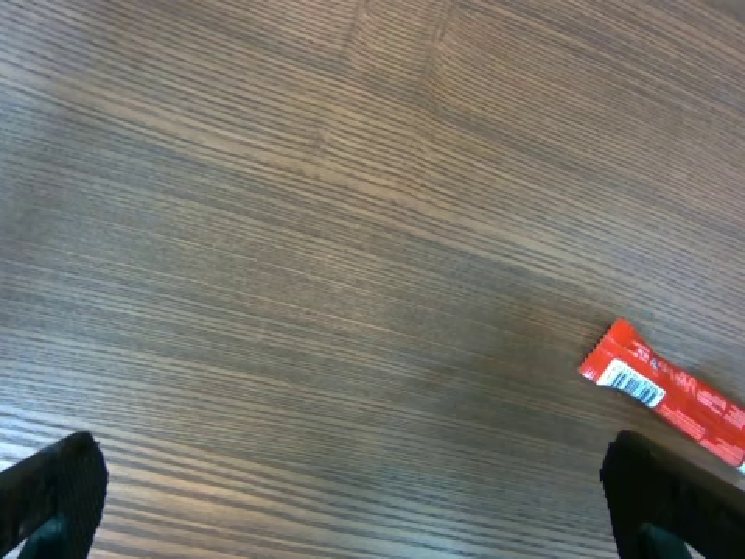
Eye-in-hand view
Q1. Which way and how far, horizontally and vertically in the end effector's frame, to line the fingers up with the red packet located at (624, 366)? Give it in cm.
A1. right: 13.8; down: 8.0

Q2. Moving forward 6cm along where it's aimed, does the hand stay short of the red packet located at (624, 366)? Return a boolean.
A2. true

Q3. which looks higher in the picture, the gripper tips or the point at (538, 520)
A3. the gripper tips

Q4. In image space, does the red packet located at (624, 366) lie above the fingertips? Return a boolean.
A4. true

